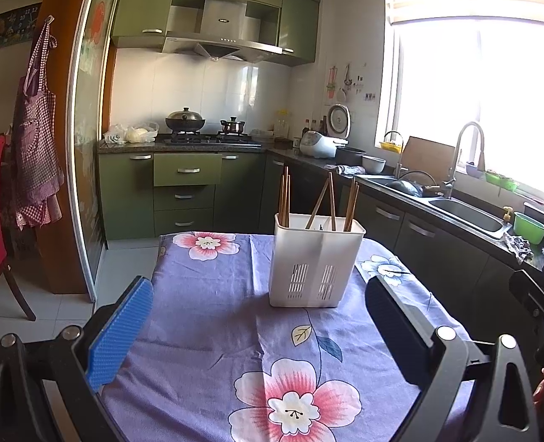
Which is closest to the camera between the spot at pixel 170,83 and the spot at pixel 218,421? Of the two, the spot at pixel 170,83 and the spot at pixel 218,421, the one nearest the camera is the spot at pixel 218,421.
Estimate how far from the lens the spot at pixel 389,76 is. From the lens, the spot at pixel 389,76 is about 5.0 feet away.
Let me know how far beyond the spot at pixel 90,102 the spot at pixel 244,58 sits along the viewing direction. In this image, the spot at pixel 244,58 is behind the spot at pixel 90,102 by roughly 2.7 feet.
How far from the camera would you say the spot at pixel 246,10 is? The image puts the spot at pixel 246,10 at a depth of 5.7 feet.
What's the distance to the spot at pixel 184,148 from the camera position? The spot at pixel 184,148 is at a depth of 5.4 feet.
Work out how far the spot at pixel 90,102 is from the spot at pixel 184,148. A string stretched from the spot at pixel 90,102 to the spot at pixel 184,148 would measure 2.4 feet.
